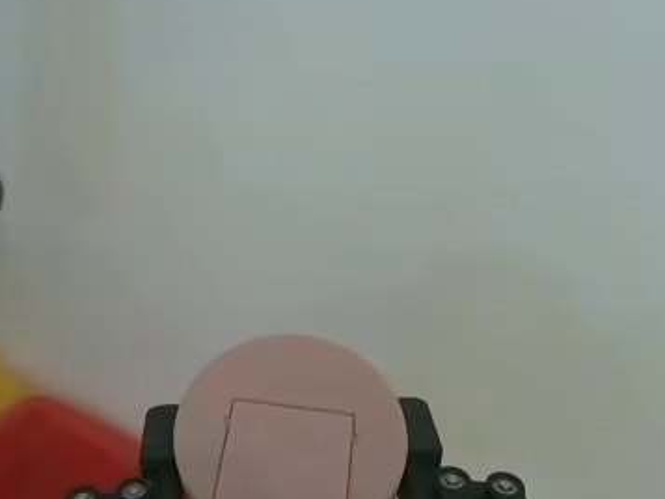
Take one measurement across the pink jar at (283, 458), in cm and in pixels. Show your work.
True size ≈ 4.8 cm
Opposite edges: (177, 467), (407, 448)
Size in pixels = √((407 − 177)² + (467 − 448)²) = 231 px
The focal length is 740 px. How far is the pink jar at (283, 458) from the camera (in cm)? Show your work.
Distance = focal length × true size ÷ size in pixels = 740 × 4.8 ÷ 231 = 15.4 cm
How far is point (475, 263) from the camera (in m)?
0.296
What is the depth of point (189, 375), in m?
0.403
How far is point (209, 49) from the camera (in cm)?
32.1
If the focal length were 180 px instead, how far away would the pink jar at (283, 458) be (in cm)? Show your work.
Distance = focal length × true size ÷ size in pixels = 180 × 4.8 ÷ 231 = 3.7 cm
